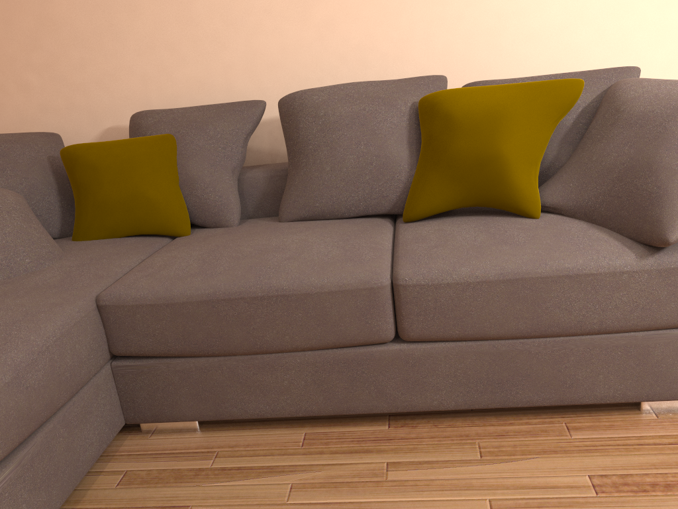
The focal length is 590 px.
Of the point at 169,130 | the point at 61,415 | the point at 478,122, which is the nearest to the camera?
the point at 61,415

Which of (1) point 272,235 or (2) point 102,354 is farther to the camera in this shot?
(1) point 272,235

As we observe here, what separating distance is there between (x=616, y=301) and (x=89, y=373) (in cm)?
167

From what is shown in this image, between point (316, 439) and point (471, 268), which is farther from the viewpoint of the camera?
point (316, 439)

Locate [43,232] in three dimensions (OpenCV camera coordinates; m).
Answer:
(-1.20, -0.09, 2.38)

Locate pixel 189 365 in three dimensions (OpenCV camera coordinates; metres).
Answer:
(-0.51, 0.38, 2.00)

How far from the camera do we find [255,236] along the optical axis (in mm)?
2339

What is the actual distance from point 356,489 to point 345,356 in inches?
16.2

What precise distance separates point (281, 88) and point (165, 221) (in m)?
1.00

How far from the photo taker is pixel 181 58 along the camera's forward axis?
10.2ft

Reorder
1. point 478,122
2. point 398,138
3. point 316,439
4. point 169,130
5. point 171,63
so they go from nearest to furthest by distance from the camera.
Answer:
1. point 316,439
2. point 478,122
3. point 398,138
4. point 169,130
5. point 171,63

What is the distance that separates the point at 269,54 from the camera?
10.0ft

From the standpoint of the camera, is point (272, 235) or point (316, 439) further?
point (272, 235)

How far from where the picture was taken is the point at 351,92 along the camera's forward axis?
257 centimetres

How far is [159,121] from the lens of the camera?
2845 millimetres

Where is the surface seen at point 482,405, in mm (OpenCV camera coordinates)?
(471, 498, 1931)

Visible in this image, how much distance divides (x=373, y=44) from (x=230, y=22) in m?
0.75

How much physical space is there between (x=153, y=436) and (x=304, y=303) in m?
0.79

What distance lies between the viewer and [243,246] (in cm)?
220

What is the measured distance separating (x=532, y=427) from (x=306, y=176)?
135 cm

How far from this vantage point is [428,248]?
199cm

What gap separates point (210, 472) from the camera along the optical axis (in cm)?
187

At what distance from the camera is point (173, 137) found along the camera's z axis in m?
2.75
